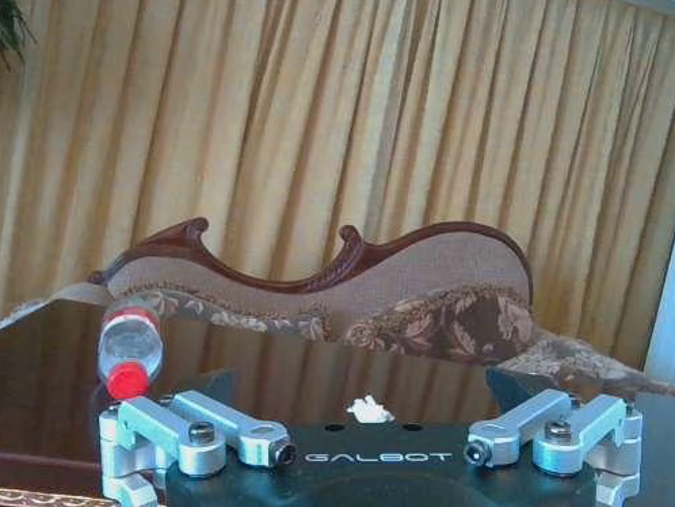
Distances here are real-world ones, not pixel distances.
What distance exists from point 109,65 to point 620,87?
2508 millimetres

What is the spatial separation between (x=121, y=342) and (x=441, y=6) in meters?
2.502

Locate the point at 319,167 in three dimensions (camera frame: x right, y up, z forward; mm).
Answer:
(-86, 405, 2518)

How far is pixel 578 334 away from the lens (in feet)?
9.112

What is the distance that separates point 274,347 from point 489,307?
4.197 feet

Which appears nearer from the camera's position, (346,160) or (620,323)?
(346,160)

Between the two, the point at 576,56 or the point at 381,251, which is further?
the point at 576,56

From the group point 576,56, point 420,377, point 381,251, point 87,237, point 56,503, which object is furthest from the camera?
point 576,56

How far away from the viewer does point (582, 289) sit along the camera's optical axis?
2765 mm

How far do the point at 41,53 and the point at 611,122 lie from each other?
2.741 m

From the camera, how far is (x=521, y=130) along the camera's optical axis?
2718mm

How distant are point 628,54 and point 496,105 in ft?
2.552

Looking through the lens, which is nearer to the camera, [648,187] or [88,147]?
[88,147]

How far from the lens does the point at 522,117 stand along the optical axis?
8.893ft

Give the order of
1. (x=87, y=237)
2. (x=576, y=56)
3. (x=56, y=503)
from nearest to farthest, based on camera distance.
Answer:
(x=56, y=503)
(x=87, y=237)
(x=576, y=56)

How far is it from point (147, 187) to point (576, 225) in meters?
2.162

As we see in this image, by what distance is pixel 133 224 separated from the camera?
7.878 feet

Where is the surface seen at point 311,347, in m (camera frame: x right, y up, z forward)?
(-0.039, -0.140, 0.795)

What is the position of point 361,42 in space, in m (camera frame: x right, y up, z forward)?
(0.111, 0.983, 2.487)

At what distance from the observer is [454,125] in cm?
265.0

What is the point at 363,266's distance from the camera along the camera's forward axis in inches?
81.72

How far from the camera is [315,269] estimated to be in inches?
99.04

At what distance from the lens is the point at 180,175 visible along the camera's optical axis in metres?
2.431
